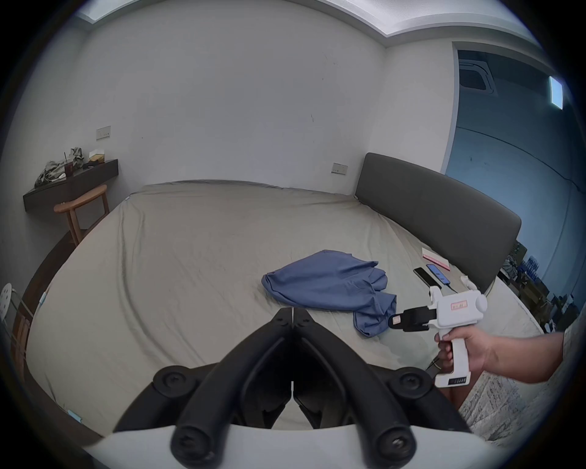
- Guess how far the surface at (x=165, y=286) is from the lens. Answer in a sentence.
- The surface at (x=165, y=286) lies at roughly 379 mm from the camera.
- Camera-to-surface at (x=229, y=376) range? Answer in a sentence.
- Measured from the camera, the surface at (x=229, y=376) is 45 mm away.
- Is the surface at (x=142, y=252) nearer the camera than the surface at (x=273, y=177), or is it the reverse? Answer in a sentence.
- Out of the surface at (x=142, y=252) and the surface at (x=273, y=177), closest to the camera is the surface at (x=142, y=252).
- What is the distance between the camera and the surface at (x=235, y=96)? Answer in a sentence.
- Measured from the camera, the surface at (x=235, y=96) is 971 mm away.
